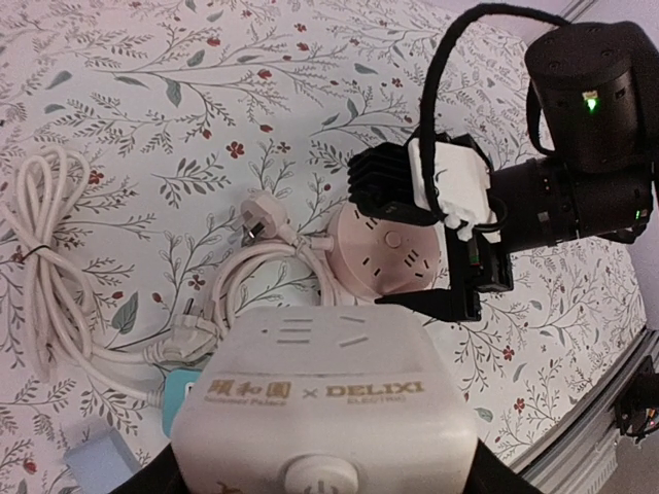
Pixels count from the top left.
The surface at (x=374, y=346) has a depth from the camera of 7.7 centimetres.
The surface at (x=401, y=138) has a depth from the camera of 37.8 centimetres.
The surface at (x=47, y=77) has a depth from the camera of 25.4 centimetres.
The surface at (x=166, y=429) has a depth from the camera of 18.8 centimetres.
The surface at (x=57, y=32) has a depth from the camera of 27.0 centimetres.
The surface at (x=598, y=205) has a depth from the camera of 16.0 centimetres.
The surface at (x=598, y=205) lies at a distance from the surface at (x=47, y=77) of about 47.5 centimetres.
